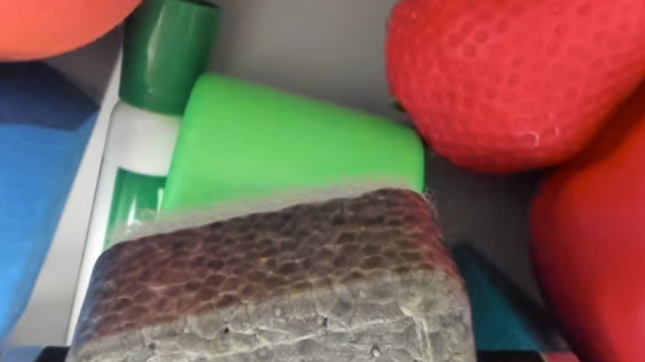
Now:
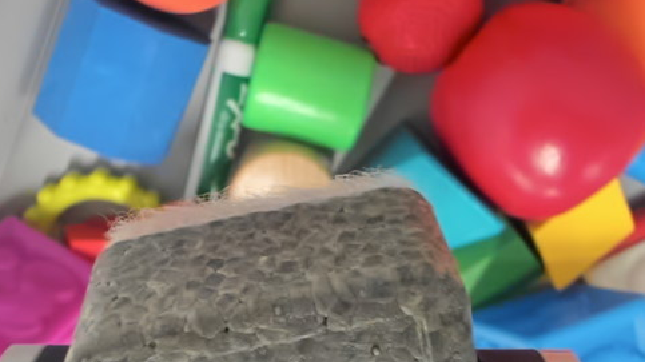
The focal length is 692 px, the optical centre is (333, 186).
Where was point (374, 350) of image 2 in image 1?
moved
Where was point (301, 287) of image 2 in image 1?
moved
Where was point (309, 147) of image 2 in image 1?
hidden
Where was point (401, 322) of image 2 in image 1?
moved
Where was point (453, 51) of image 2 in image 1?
[594, 139]
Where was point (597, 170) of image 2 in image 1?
out of view
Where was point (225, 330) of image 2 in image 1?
moved
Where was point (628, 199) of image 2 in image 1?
out of view
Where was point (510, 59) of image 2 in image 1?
out of view
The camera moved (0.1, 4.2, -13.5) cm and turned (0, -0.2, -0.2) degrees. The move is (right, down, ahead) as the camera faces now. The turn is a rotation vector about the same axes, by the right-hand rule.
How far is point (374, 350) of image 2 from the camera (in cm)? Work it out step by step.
In image 1: it moved, so can't triangulate
Depth by eye: about 8.8 cm
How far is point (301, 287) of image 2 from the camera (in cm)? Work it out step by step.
In image 1: it moved, so can't triangulate
Depth by eye: about 8.9 cm
